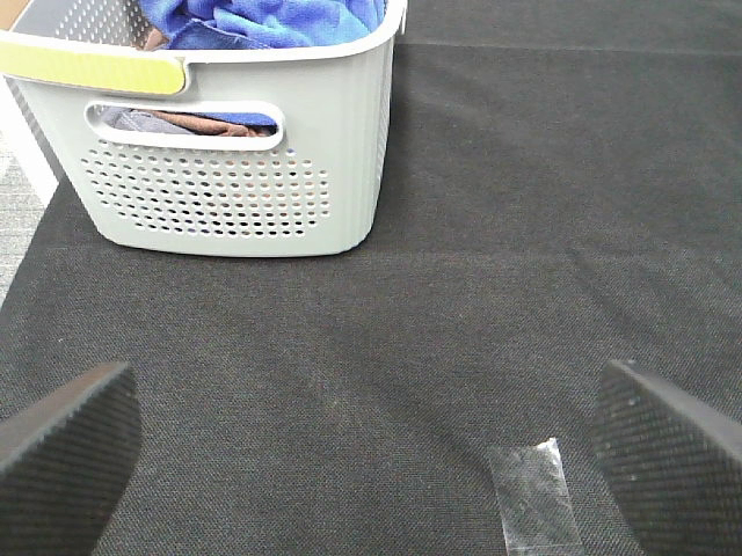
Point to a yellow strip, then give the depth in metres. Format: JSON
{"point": [94, 70], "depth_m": 0.320}

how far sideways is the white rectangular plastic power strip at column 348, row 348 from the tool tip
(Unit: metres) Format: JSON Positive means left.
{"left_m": null}

